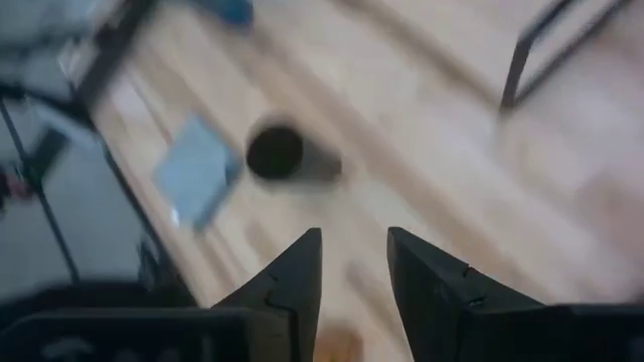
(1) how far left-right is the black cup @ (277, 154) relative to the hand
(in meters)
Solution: Close to 0.061 meters to the left.
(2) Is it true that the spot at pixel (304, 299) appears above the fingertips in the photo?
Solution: No.
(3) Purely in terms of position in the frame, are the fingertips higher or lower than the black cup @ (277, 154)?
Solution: In the frame, the fingertips appear lower than the black cup @ (277, 154).
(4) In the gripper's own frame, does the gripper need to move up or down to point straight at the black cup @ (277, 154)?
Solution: Go down.
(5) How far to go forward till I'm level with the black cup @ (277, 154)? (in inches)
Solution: Around 9.9 inches forward.
